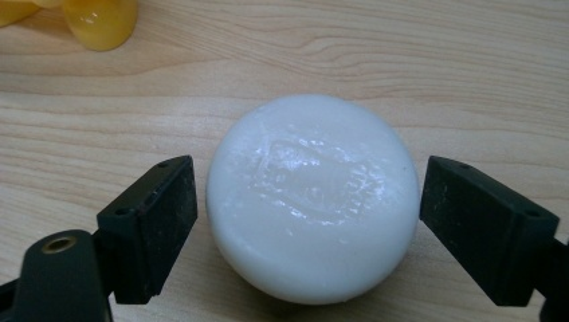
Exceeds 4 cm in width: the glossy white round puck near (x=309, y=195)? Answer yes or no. yes
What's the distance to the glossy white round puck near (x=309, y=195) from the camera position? About 8.2 cm.
